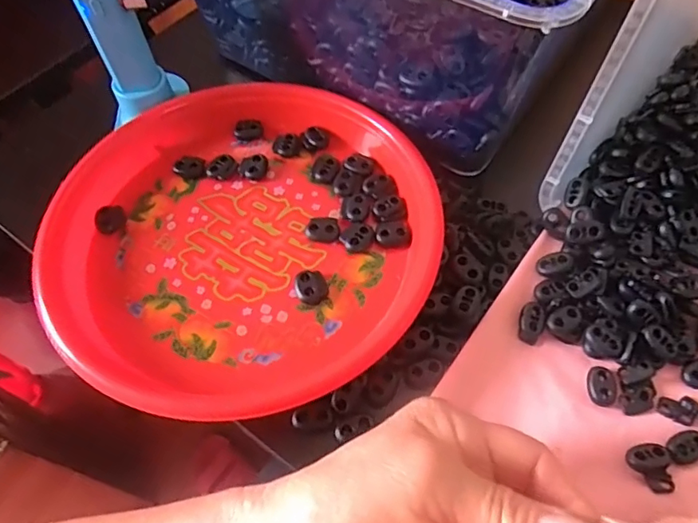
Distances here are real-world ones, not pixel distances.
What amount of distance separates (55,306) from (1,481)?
0.387 m

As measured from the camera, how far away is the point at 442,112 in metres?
0.333

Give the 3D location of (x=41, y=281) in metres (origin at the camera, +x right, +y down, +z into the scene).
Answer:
(-0.177, 0.011, 0.304)

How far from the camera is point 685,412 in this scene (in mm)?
286

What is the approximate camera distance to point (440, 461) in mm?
209

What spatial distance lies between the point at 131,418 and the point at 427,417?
45.03 inches

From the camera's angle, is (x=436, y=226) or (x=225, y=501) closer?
(x=225, y=501)

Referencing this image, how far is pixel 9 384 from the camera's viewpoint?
3.073 ft

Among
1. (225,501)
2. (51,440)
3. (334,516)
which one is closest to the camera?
(334,516)

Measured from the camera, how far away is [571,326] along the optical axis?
0.306 metres

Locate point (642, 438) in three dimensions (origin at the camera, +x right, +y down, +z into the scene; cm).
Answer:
(15.6, 9.4, 28.1)

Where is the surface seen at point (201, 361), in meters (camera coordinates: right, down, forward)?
(-0.084, 0.057, 0.302)

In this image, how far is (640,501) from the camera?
0.858 ft

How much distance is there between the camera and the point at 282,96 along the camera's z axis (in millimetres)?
384

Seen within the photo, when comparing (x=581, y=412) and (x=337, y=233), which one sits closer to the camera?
(x=581, y=412)

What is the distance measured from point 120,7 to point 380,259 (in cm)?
22.2

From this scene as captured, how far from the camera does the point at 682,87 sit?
0.336 m

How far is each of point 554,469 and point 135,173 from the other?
12.43 inches

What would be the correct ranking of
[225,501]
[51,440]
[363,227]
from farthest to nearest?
[51,440], [363,227], [225,501]

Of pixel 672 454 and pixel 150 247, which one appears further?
pixel 150 247

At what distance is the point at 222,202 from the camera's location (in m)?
0.359

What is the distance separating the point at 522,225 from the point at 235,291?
191mm

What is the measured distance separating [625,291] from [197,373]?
250 mm
